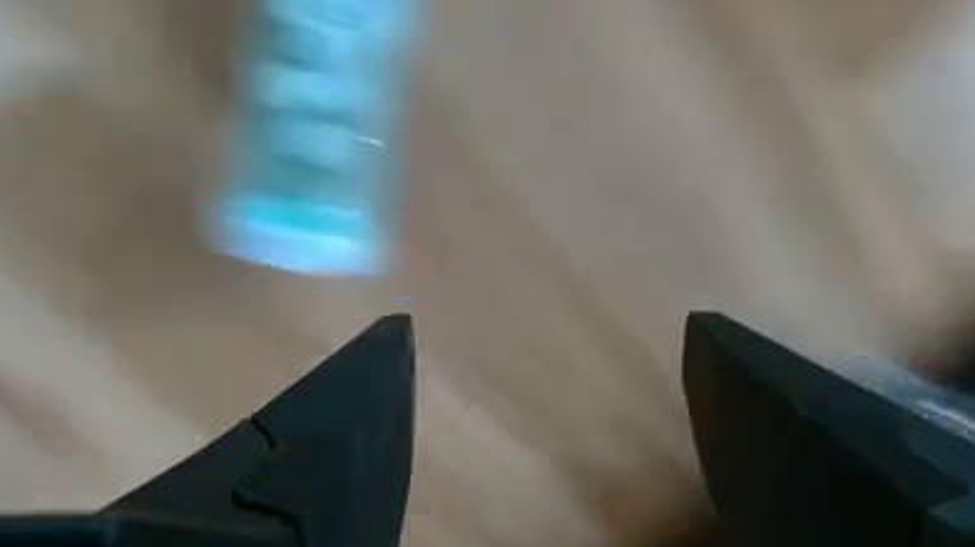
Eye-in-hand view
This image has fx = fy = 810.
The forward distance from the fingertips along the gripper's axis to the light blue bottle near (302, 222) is 5 centimeters.
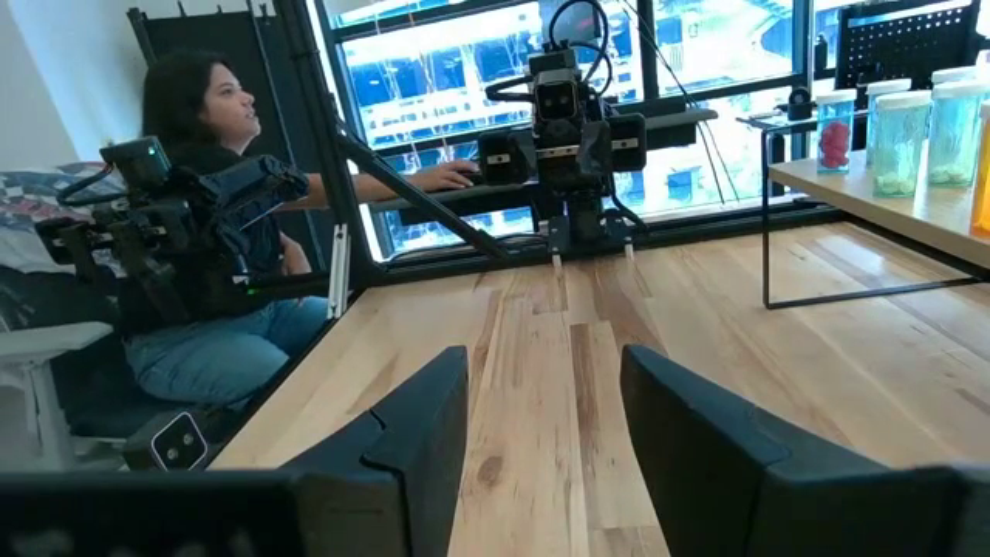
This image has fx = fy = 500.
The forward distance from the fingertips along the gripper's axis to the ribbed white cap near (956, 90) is 22 centimeters.
